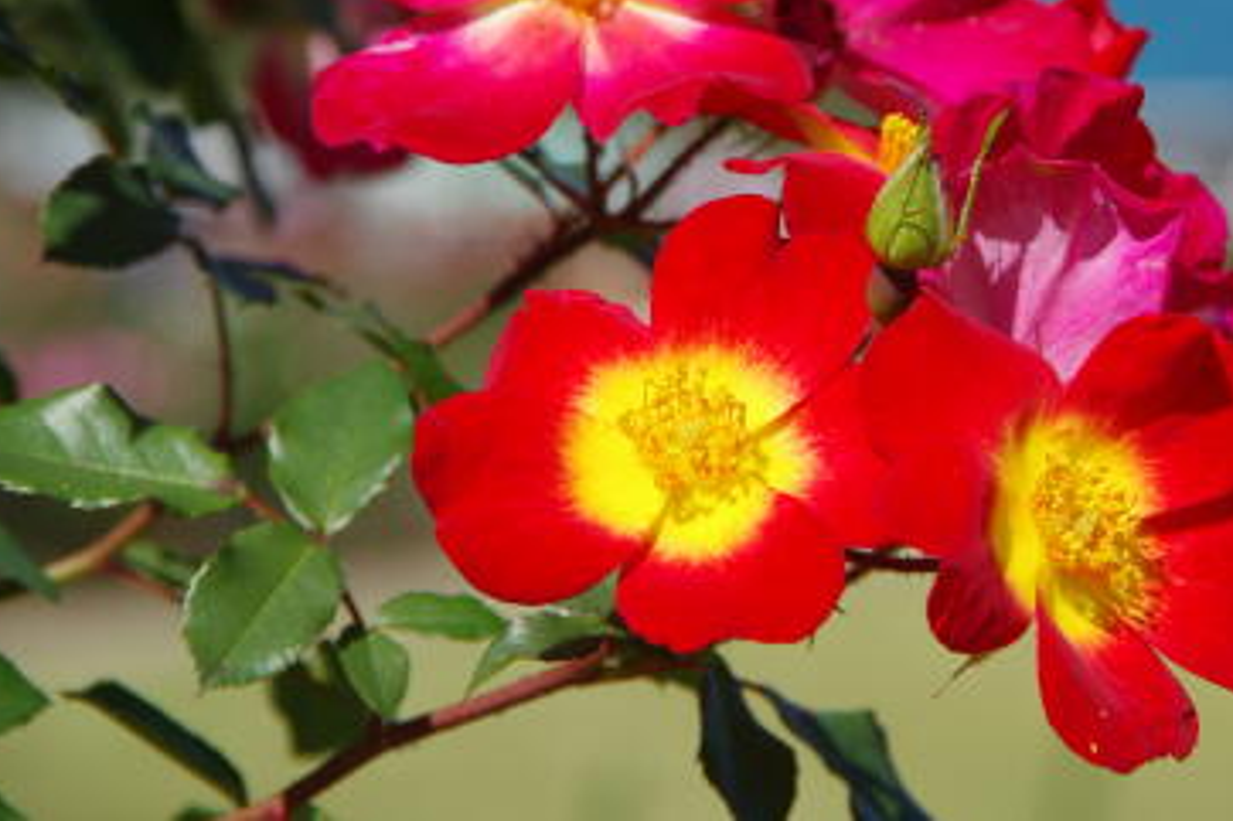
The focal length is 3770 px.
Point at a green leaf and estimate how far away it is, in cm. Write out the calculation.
Location: (168, 737)
Edges: (83, 689), (246, 792)
Size in the image = √((246 - 83)² + (792 - 689)²) = 193 px
Real size ≈ 2.8 cm
Distance from the camera = focal length × real size / size in the image = 3770 × 2.8 / 193 = 54.7 cm
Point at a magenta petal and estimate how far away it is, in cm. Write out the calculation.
Location: (454, 86)
Edges: (315, 114), (577, 59)
Size in the image = √((577 - 315)² + (114 - 59)²) = 268 px
Real size ≈ 3.6 cm
Distance from the camera = focal length × real size / size in the image = 3770 × 3.6 / 268 = 50.6 cm
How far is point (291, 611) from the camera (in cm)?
51.0
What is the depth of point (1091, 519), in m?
0.48
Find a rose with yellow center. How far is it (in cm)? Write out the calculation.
Location: (672, 441)
Edges: (451, 556), (866, 328)
Size in the image = √((866 - 451)² + (556 - 328)²) = 474 px
Real size ≈ 6.1 cm
Distance from the camera = focal length × real size / size in the image = 3770 × 6.1 / 474 = 48.5 cm
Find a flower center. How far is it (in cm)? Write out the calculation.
Location: (1095, 519)
Edges: (1060, 427), (1132, 618)
Size in the image = √((1132 - 1060)² + (618 - 427)²) = 204 px
Real size ≈ 2.6 cm
Distance from the camera = focal length × real size / size in the image = 3770 × 2.6 / 204 = 48.0 cm
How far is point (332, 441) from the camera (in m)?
0.54
